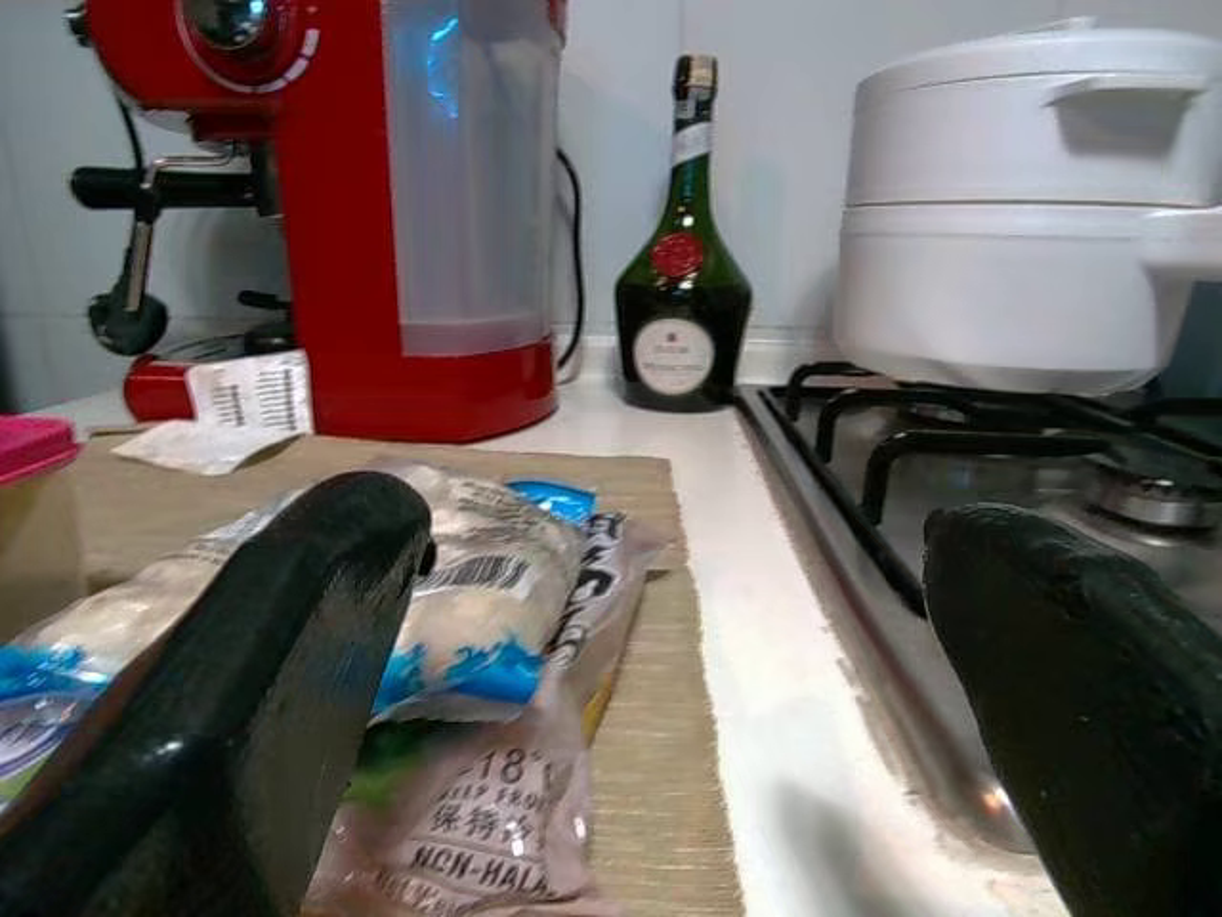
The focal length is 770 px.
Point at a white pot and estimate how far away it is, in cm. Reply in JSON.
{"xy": [1012, 297], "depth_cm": 38.1}
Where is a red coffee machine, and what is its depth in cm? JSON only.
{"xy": [396, 119], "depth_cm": 40.7}
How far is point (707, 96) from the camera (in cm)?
51.5
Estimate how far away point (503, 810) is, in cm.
12.3
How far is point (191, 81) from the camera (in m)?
0.408
